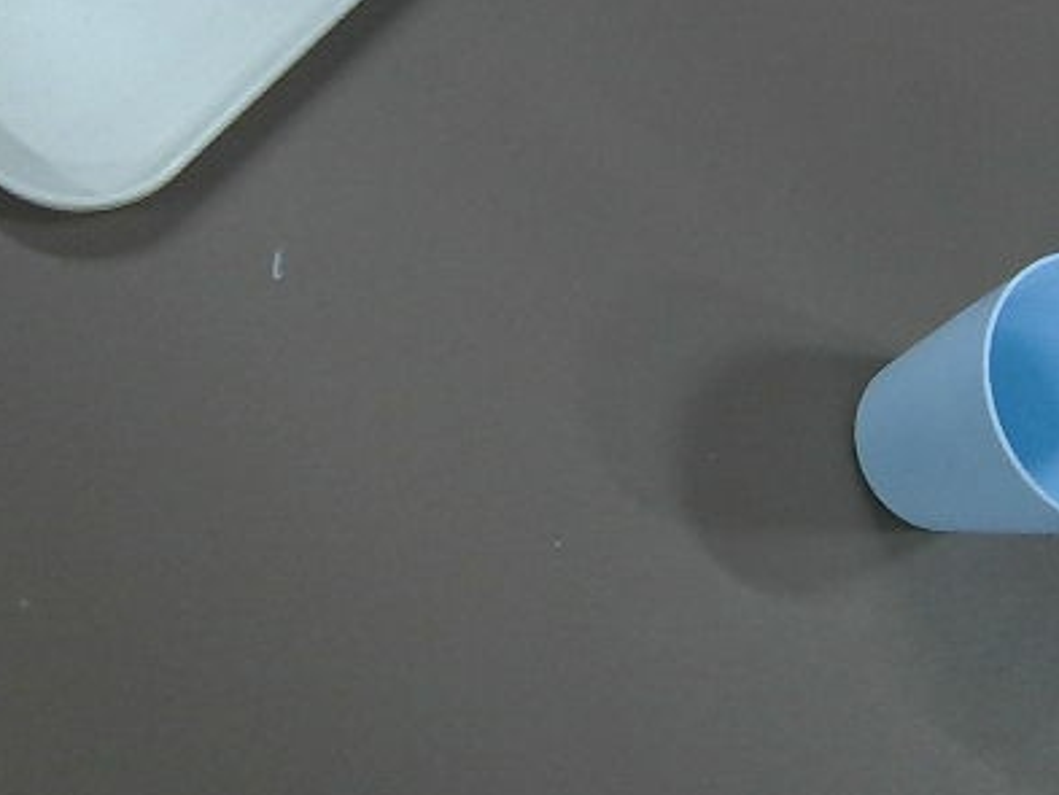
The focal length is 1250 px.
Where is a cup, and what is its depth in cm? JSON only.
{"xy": [1052, 408], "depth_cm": 39.2}
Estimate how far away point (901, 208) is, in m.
0.43
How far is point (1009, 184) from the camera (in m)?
0.45
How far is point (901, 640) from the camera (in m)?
0.39
